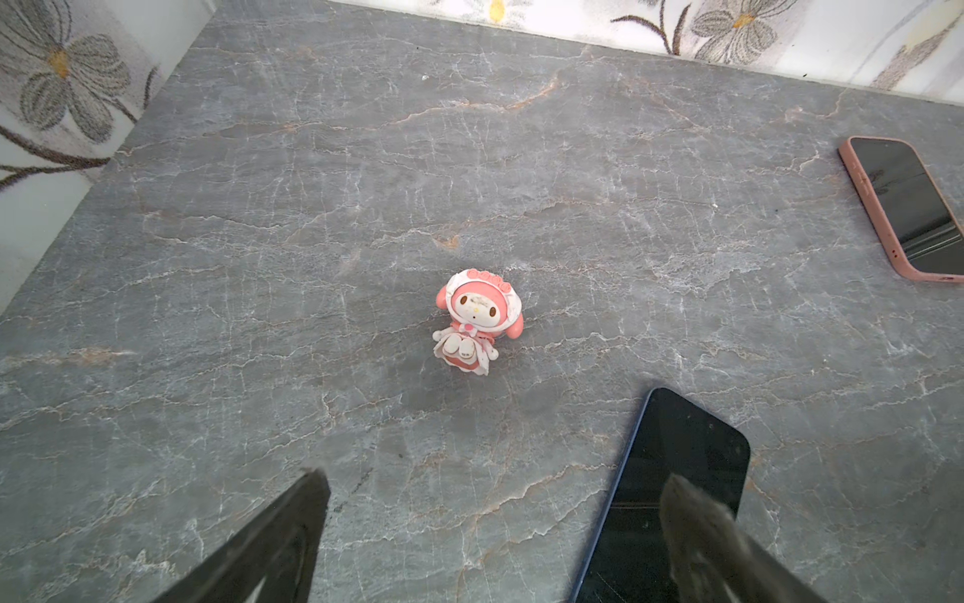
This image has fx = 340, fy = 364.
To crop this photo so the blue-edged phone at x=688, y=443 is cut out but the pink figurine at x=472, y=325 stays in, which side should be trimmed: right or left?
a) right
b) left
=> a
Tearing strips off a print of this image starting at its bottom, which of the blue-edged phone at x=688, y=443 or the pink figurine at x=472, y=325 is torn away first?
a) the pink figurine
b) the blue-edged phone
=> b
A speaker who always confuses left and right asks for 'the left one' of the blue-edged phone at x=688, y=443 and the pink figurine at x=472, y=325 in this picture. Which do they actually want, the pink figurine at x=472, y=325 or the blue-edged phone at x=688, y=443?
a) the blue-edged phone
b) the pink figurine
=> a
